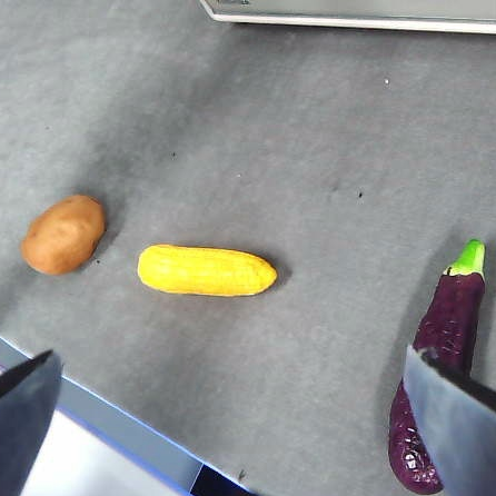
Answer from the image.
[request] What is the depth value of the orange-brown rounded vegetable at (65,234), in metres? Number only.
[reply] 0.50
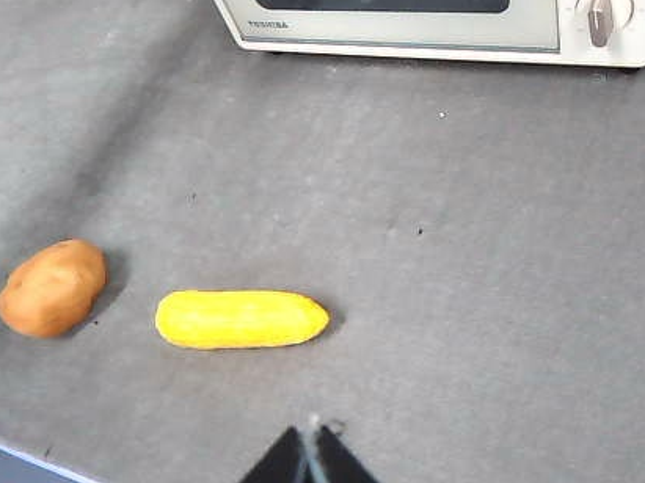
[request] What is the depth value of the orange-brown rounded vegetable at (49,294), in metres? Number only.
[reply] 0.56
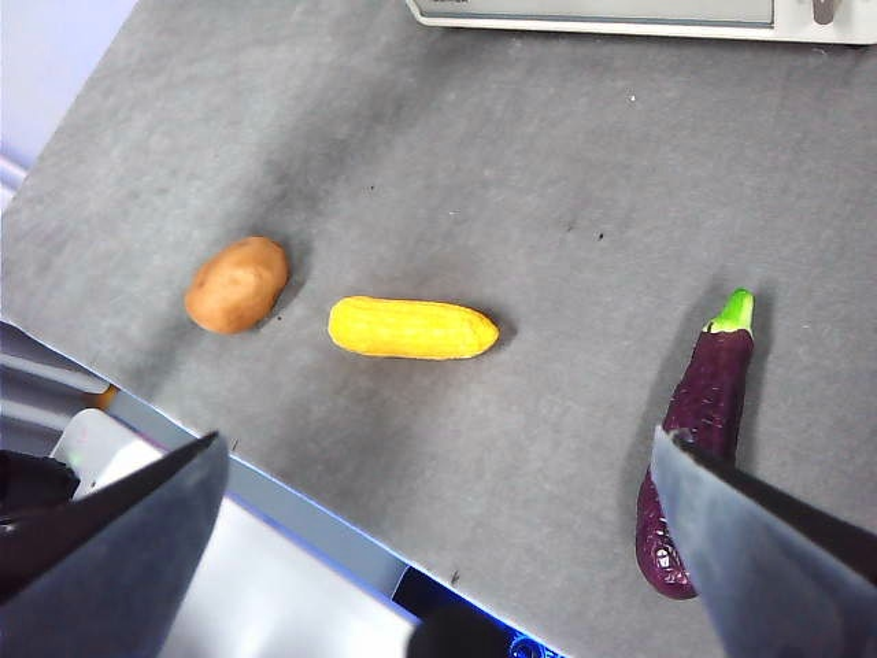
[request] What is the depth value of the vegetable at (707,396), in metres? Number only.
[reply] 0.34
